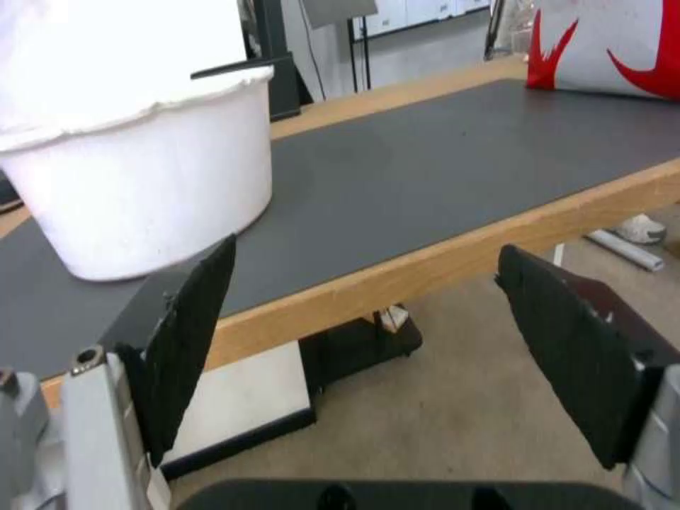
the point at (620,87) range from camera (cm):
41.3
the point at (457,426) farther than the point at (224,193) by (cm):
77.5
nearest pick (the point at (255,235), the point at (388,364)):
point at (255,235)
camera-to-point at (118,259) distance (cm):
26.5
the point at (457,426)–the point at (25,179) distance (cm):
109.6
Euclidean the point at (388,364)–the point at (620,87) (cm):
100.4
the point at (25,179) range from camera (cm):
24.1
